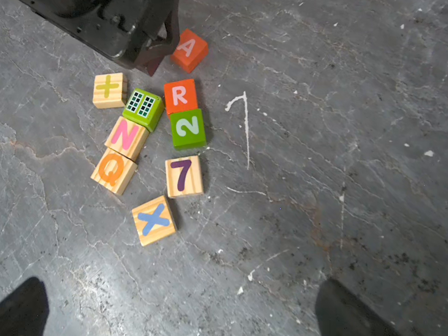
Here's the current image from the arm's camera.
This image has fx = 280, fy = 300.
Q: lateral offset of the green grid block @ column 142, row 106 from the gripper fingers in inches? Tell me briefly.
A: Something like 1.6 inches to the left.
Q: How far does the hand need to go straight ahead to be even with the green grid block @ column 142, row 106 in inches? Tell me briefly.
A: About 7.1 inches.
